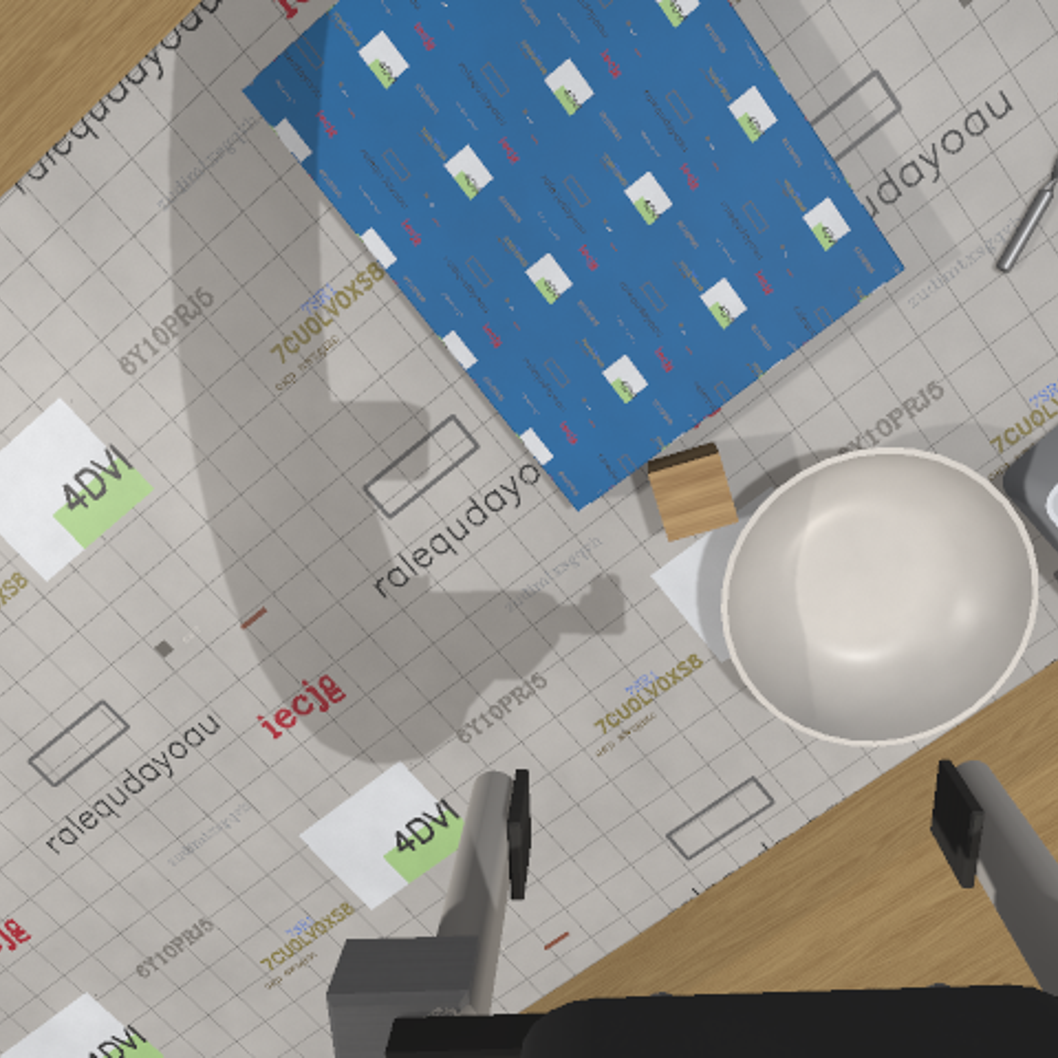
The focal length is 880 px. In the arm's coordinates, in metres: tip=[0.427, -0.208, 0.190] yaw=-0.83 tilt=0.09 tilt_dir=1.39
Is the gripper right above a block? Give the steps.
Block: at (691, 492)
Going straight down, the gripper lands at: (687, 500)
Gap right in the image ≈ 0.001 m
Gap up in the image ≈ 0.004 m
Image right, in the arm's axes = (cos(yaw), sin(yaw)) = (cos(-0.83), sin(-0.83)) = (0.675, -0.738)
Image up, in the arm's axes = (-sin(yaw), cos(yaw)) = (0.738, 0.675)
Move = gap right × image right + gap up × image up = 0.001 × (0.675, -0.738) + 0.004 × (0.738, 0.675) = (0.004, 0.002) m
Goal = tip + move = (0.427, -0.208) + (0.004, 0.002) = (0.431, -0.206) m
Length of the move = √(0.004² + 0.002²) = 0.004 m
Lined up (within 0.02 m)? 0.004 < 0.02, so yes
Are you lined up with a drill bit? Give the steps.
Drill bit: at (1050, 186)
Going straight down, the gripper lands at: (687, 500)
Gap right in the image ≈ 0.164 m
Gap up in the image ≈ 0.142 m
Image right, in the arm's axes = (cos(yaw), sin(yaw)) = (cos(-0.83), sin(-0.83)) = (0.675, -0.738)
Image up, in the arm's axes = (-sin(yaw), cos(yaw)) = (0.738, 0.675)
Move = gap right × image right + gap up × image up = 0.164 × (0.675, -0.738) + 0.142 × (0.738, 0.675) = (0.215, -0.025) m
Goal = tip + move = (0.427, -0.208) + (0.215, -0.025) = (0.642, -0.233) m
Length of the move = √(0.215² + (-0.025)²) = 0.216 m
Lined up (within 0.02 m)? 0.216 ≥ 0.02, so no
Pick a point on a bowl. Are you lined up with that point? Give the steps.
Bowl: at (880, 596)
Going straight down, the gripper lands at: (687, 500)
Gap right in the image ≈ 0.102 m
Gap up in the image ≈ -0.056 m
Image right, in the arm's axes = (cos(yaw), sin(yaw)) = (cos(-0.83), sin(-0.83)) = (0.675, -0.738)
Image up, in the arm's axes = (-sin(yaw), cos(yaw)) = (0.738, 0.675)
Move = gap right × image right + gap up × image up = 0.102 × (0.675, -0.738) + (-0.056) × (0.738, 0.675) = (0.028, -0.113) m
Goal = tip + move = (0.427, -0.208) + (0.028, -0.113) = (0.455, -0.321) m
Length of the move = √(0.028² + (-0.113)²) = 0.116 m
Lined up (within 0.02 m)? 0.116 ≥ 0.02, so no
